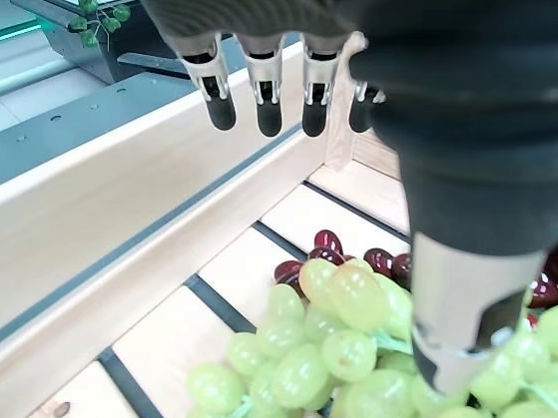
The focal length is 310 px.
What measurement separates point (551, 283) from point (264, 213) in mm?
214

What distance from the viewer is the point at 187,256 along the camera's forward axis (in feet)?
0.75

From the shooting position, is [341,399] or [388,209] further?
[388,209]

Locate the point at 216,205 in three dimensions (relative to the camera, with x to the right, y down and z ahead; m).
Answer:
(-0.045, -0.003, 0.228)

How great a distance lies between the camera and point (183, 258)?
8.94 inches

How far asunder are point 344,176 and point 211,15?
256 millimetres

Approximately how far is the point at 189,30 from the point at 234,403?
15.6cm

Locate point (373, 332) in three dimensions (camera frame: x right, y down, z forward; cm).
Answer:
(4.1, 5.4, 13.1)

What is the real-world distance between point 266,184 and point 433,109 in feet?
0.71

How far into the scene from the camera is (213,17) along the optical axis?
0.07 metres

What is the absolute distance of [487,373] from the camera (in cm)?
10.7

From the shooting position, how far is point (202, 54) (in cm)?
12.6

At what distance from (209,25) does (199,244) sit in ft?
0.58

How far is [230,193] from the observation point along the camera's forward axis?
0.23m

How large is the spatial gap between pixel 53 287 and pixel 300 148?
0.649 feet

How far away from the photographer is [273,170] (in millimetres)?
261

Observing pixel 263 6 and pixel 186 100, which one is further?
pixel 186 100

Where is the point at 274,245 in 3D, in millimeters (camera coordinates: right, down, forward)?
(-4, 31, 262)

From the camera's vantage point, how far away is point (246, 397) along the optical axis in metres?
0.15

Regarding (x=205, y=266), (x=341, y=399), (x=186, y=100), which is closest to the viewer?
(x=341, y=399)

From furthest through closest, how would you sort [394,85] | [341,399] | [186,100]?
[186,100] > [341,399] > [394,85]

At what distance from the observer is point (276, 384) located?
0.14m
